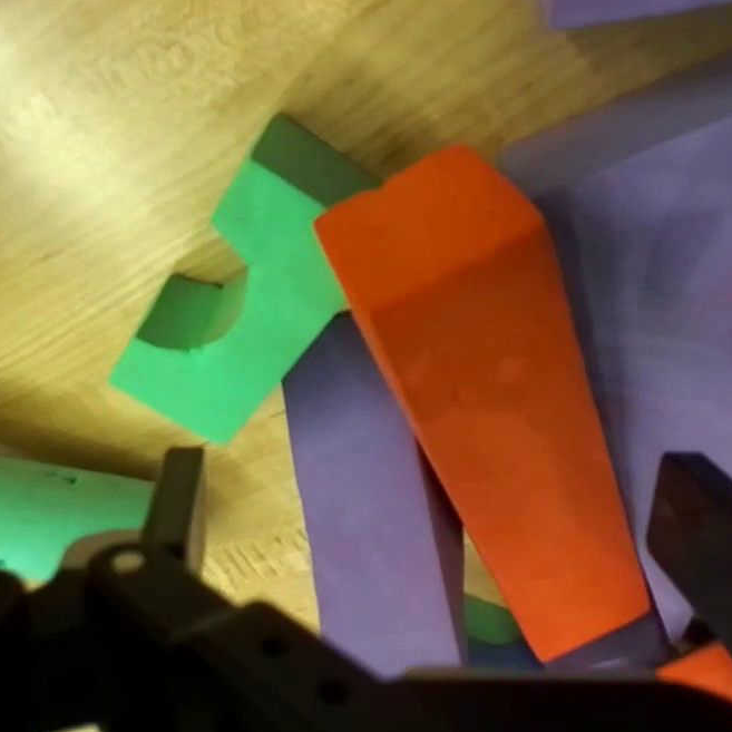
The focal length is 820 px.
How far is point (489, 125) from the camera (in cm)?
19.6
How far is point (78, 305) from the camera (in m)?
0.246
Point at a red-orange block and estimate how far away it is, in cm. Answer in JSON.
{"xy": [437, 244], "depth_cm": 14.7}
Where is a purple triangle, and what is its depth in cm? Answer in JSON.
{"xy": [699, 186], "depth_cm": 15.7}
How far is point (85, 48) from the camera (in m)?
0.201
